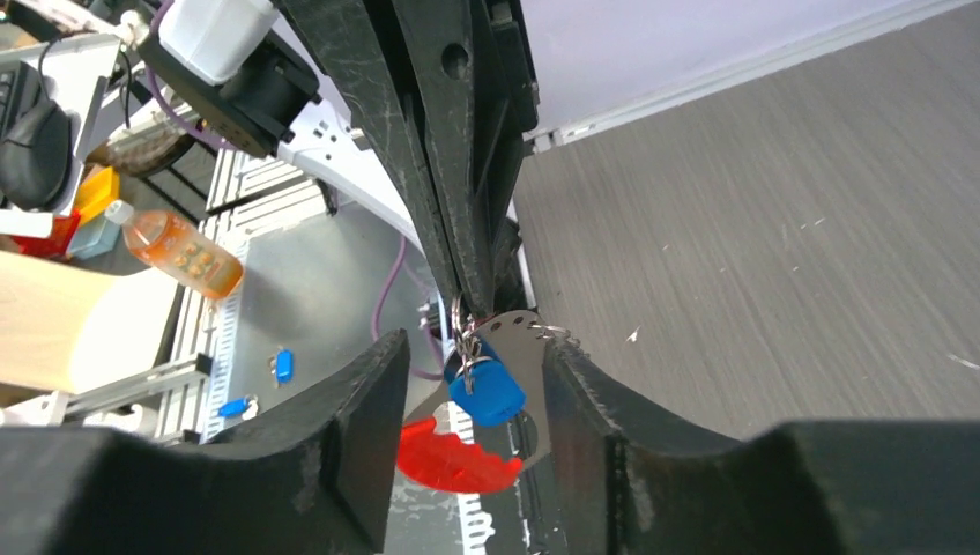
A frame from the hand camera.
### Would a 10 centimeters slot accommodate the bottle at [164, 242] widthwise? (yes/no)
Yes.

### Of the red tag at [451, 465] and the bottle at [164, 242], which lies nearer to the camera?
red tag

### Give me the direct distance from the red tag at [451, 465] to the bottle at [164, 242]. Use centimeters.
66.4

